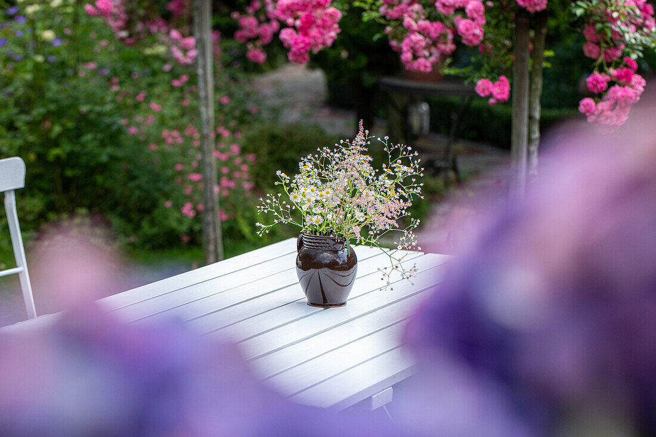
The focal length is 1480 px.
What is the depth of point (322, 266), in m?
3.659
